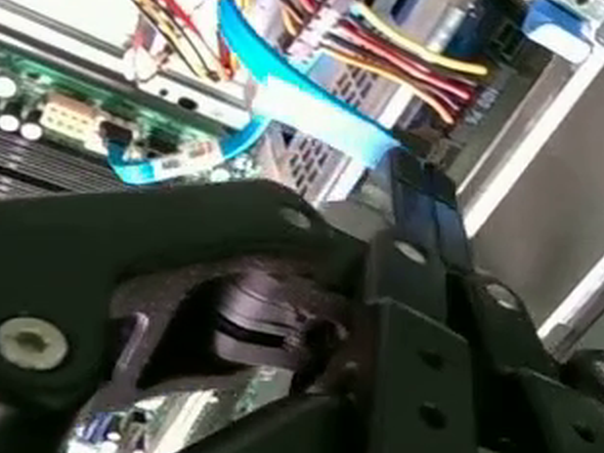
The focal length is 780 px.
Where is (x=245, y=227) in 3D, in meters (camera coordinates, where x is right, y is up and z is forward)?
(-0.007, 0.000, 0.104)

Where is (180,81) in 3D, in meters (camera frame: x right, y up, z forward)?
(-0.053, 0.065, 0.352)

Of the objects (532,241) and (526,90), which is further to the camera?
(532,241)

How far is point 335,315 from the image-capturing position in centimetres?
11.6

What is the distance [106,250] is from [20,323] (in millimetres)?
16

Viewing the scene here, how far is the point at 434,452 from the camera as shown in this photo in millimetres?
77

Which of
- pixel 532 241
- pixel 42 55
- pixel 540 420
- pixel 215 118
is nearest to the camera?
pixel 540 420

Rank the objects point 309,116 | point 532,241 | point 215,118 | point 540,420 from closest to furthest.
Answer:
point 540,420, point 309,116, point 532,241, point 215,118

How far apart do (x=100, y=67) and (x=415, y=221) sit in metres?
0.236

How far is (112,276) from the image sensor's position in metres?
0.085

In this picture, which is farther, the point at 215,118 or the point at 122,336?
the point at 215,118

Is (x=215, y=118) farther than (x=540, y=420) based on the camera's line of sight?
Yes

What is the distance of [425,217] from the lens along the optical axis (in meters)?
0.142

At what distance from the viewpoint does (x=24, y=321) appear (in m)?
0.074

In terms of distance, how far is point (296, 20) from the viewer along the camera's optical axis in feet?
0.584

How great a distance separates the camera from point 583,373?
11.8 centimetres

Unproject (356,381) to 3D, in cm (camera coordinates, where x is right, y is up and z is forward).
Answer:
(0.7, -1.8, 9.0)

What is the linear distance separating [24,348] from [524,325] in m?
0.081

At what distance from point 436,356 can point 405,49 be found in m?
0.112

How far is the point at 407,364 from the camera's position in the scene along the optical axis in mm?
88

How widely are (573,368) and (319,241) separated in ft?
0.153

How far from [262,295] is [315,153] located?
0.143 m

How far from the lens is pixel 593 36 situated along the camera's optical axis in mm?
195
